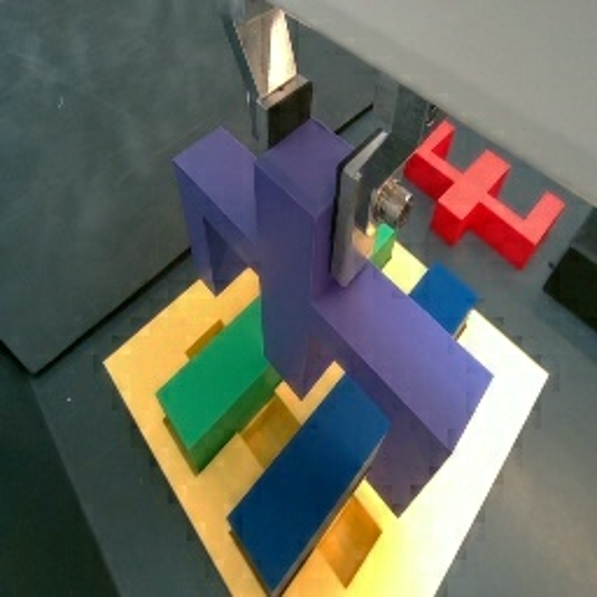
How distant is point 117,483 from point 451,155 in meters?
0.457

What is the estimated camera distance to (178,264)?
1.239 ft

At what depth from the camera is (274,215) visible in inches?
5.25

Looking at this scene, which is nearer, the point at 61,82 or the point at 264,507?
the point at 264,507

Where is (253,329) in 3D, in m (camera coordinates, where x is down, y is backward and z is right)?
(0.015, -0.248, -0.026)

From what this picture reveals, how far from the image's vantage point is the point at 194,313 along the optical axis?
0.939 ft

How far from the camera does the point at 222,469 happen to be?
23.2 cm

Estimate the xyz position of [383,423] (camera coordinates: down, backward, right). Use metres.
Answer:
(0.054, -0.216, 0.055)

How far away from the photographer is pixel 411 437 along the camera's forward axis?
132 millimetres

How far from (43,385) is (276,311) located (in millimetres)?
263

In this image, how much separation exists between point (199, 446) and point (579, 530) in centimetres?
27.6

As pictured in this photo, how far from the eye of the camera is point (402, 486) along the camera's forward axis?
0.504 ft

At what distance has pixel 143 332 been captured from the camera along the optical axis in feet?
0.911

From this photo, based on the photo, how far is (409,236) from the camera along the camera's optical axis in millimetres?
399

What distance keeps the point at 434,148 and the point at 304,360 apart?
34.0 centimetres

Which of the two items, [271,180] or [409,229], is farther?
[409,229]

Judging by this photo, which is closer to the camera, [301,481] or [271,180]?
[271,180]

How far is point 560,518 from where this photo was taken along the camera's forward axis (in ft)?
0.880

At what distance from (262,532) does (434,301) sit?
0.532ft

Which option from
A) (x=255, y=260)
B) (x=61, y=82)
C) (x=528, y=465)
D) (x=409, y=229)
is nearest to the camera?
(x=255, y=260)

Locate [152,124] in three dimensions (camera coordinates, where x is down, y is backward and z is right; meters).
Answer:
(-0.128, -0.353, -0.135)

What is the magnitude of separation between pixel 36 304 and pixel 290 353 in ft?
0.850

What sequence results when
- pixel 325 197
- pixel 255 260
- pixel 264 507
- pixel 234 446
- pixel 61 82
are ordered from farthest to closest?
pixel 61 82 → pixel 234 446 → pixel 264 507 → pixel 255 260 → pixel 325 197
